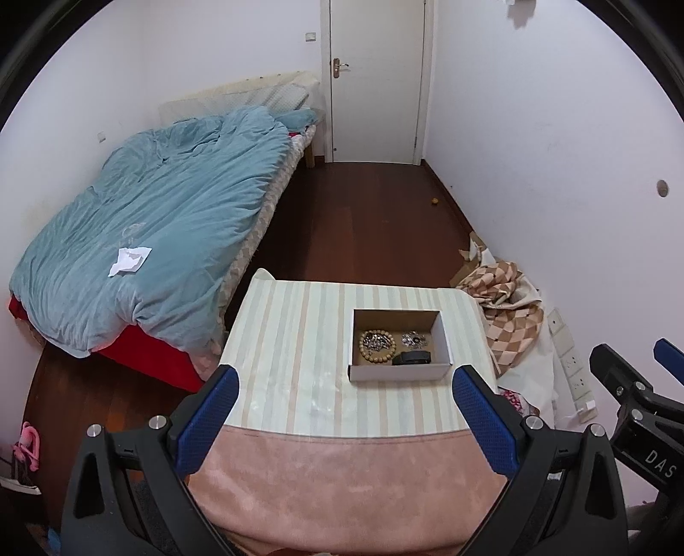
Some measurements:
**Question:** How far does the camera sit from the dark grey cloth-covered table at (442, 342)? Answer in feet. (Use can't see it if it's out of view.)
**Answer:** can't see it

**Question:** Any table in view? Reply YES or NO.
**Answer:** YES

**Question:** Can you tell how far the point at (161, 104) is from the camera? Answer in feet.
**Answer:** Around 5.2 ft

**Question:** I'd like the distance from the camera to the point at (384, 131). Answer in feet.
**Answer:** Around 6.8 ft

